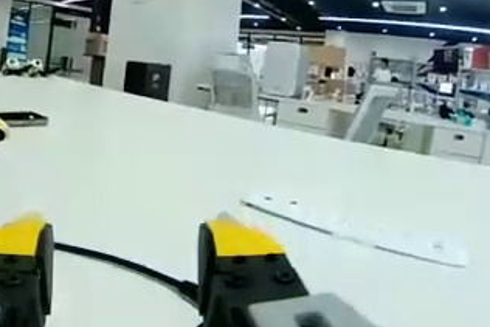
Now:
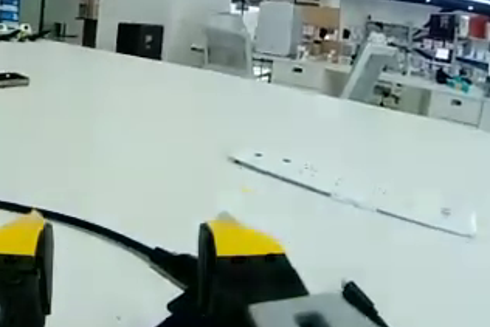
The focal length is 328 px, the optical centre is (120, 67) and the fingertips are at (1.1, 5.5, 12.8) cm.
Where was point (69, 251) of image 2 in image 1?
[87, 281]
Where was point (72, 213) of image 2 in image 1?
[86, 245]
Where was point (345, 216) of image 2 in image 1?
[346, 252]
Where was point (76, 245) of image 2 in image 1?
[94, 275]
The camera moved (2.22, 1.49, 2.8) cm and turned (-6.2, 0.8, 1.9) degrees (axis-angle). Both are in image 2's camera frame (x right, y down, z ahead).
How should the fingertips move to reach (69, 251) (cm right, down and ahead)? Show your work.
Same point in image 1: (87, 281)
Lens distortion: too large to triangulate
Depth ≈ 17.6 cm
Right of the camera ≈ -3.1 cm
Down from the camera ≈ 11.2 cm
From the fingertips = (right, down, depth) - fingertips = (-3.1, 11.2, 17.6) - (1.1, 5.5, 12.8) = (-4.2, 5.7, 4.8) cm
Between the fingers? no
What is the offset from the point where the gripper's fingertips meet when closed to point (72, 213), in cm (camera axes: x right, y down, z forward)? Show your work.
Same point in image 1: (86, 245)
Lens distortion: too large to triangulate
Depth ≈ 22.2 cm
Right of the camera ≈ -3.5 cm
Down from the camera ≈ 10.7 cm
From the fingertips = (right, down, depth) - fingertips = (-3.5, 10.7, 22.2) - (1.1, 5.5, 12.8) = (-4.6, 5.2, 9.4) cm
Between the fingers? no
